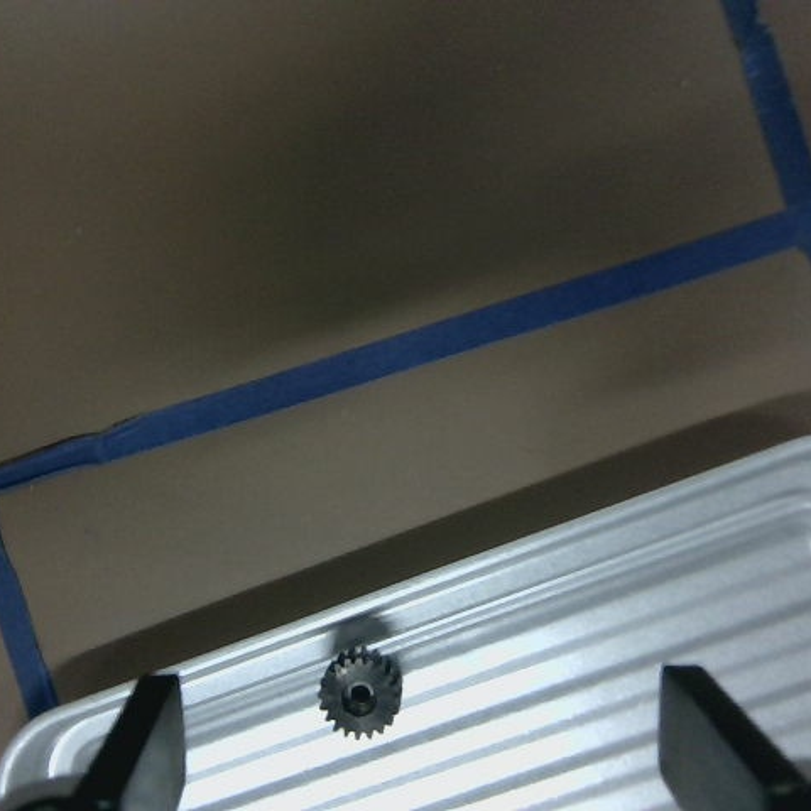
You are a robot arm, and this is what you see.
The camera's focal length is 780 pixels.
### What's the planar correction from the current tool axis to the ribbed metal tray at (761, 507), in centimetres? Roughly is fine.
9cm right, 3cm up

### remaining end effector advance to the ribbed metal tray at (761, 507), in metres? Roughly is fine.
0.04m

